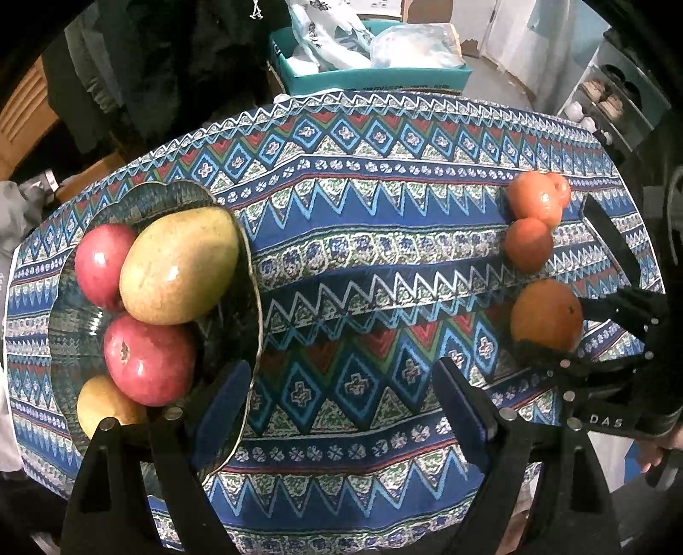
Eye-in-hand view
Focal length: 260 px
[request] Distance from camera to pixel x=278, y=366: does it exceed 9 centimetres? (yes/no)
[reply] Yes.
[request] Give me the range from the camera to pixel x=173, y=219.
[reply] 12.2 centimetres.
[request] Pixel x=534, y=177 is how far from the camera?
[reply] 17.5 centimetres.
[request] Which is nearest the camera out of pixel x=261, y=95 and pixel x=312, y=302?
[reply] Pixel x=312, y=302.
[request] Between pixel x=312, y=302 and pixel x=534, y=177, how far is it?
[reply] 22.5 centimetres.
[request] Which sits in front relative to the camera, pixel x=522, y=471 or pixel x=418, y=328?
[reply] Pixel x=522, y=471.
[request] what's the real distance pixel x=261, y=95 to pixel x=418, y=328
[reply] 71.3 centimetres.
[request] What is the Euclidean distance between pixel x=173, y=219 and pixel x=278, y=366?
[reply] 11.2 centimetres.
